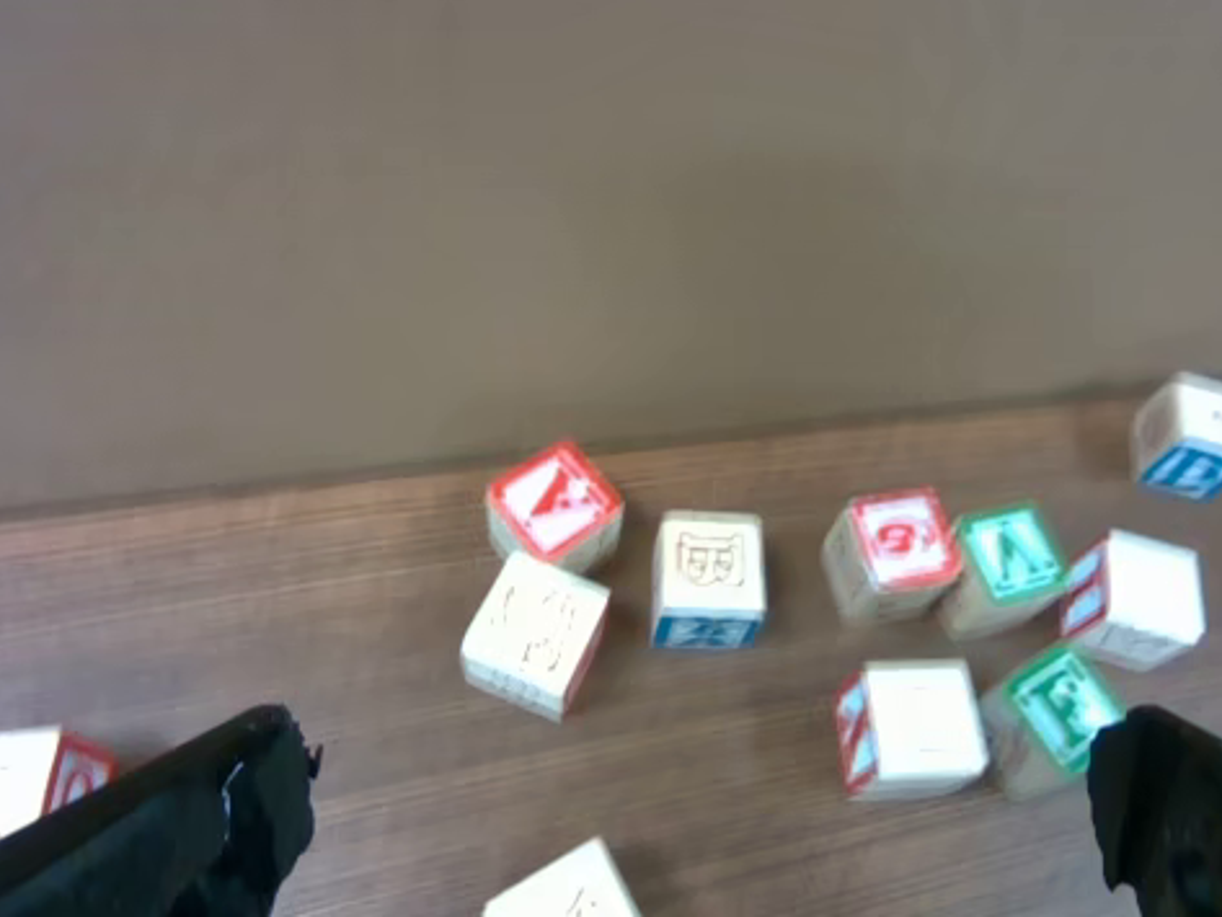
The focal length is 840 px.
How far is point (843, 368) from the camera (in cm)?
28.8
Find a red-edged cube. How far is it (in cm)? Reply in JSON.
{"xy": [548, 502], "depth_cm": 24.7}
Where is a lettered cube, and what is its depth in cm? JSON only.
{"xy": [1192, 424], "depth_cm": 30.1}
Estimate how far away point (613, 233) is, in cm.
20.8
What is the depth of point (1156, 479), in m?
0.318
